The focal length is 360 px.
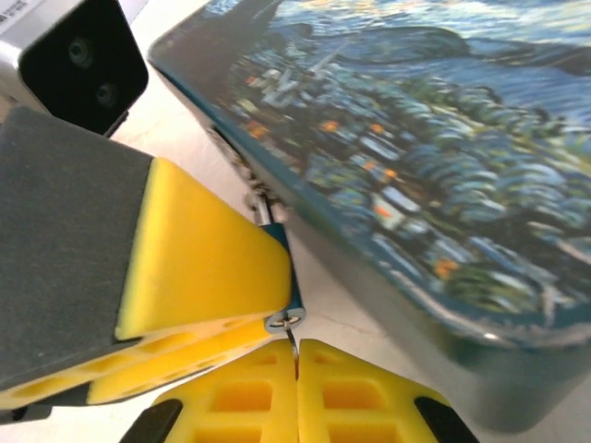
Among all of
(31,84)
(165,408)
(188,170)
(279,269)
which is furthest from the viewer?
(188,170)

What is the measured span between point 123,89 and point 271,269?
4.06 inches

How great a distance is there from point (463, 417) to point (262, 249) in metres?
0.092

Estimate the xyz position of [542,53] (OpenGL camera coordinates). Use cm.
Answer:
(5.3, 3.6, -7.5)

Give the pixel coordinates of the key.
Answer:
(290, 341)

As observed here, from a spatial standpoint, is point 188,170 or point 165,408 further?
point 188,170

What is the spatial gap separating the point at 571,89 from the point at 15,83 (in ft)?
0.464

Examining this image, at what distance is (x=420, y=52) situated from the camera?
0.302 feet

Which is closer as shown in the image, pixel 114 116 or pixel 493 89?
pixel 493 89

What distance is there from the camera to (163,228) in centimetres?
6.4

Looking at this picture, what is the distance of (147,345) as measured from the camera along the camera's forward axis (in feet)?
0.218

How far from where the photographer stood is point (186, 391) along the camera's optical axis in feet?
0.217

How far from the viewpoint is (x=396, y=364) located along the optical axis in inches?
5.30

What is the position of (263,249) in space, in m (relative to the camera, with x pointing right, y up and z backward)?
(-0.006, -0.006, -0.081)

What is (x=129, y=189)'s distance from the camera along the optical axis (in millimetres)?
66

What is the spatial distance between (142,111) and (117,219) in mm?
359

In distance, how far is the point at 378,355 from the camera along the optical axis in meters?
0.140

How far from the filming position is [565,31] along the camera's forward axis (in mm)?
75
